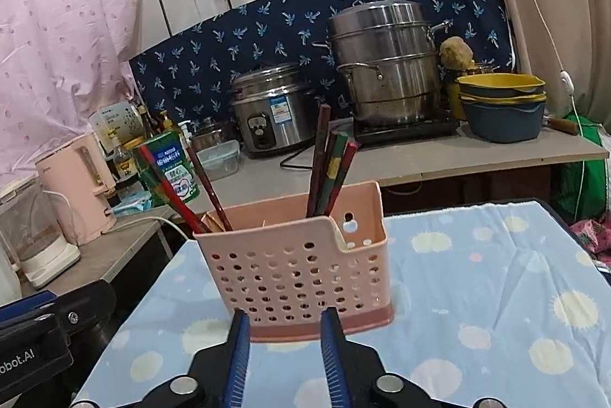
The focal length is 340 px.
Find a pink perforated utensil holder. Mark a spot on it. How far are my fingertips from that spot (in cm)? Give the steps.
Where the fingertips would meet: pixel (287, 330), depth ≈ 12.9 cm
Pink perforated utensil holder: pixel (280, 267), depth ≈ 32.5 cm
Ahead = object depth - fingertip depth = 32.5 - 12.9 = 19.6 cm
Right of the fingertips ≈ -0.5 cm
Down from the fingertips ≈ -0.7 cm
Straight-line distance = √(ahead² + right² + down²) = √(19.6² + (-0.5)² + (-0.7)²) = 19.6 cm
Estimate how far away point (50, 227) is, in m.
0.712
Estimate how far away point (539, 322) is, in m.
0.276
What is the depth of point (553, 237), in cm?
37.7
